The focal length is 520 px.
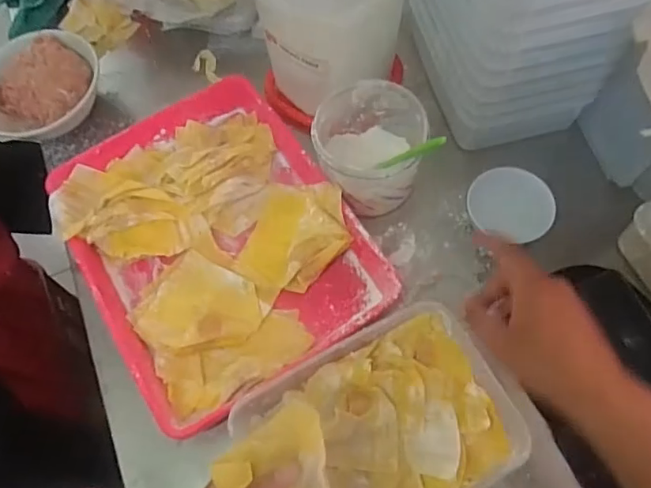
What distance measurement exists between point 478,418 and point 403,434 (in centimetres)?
7.3

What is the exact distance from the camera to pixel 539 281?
401 mm

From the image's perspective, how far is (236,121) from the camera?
2.232ft

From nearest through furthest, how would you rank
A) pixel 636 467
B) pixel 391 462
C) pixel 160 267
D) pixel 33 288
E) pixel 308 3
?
pixel 636 467
pixel 391 462
pixel 308 3
pixel 160 267
pixel 33 288

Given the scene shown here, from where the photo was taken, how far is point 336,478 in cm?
47.5

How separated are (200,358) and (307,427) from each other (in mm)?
223

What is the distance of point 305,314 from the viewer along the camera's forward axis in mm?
580

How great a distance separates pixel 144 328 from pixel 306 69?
1.126 ft

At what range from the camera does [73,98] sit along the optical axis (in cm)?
66.9

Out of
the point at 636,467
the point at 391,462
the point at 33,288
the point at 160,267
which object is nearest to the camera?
the point at 636,467

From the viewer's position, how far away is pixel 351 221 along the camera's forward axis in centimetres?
57.2

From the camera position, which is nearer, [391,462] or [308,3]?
[391,462]

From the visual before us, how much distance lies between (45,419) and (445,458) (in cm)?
89.1

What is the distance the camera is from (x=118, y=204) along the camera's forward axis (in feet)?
1.893

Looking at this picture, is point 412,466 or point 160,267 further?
point 160,267

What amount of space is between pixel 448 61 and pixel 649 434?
434mm

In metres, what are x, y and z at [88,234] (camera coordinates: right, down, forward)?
(-0.273, -0.011, 0.595)

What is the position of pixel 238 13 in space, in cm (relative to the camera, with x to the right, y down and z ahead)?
(-11.8, -31.2, 70.7)

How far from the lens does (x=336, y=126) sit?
634 mm

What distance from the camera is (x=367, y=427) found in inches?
19.15

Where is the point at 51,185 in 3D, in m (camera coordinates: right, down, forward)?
(-0.325, -0.070, 0.613)

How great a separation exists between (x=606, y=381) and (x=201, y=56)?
63.0 cm

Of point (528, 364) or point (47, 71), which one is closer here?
point (528, 364)
